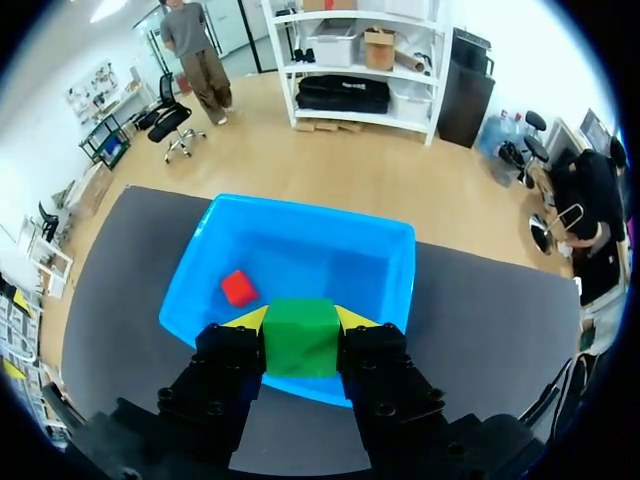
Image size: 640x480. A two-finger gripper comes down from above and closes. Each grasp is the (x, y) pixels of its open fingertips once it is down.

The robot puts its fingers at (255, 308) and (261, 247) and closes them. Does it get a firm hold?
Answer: No

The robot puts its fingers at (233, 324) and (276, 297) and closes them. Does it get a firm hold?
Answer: No

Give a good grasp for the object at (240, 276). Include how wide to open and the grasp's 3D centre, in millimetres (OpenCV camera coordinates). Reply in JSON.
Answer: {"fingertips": [[226, 301], [262, 279]], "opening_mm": 53, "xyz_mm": [-77, 70, 239]}

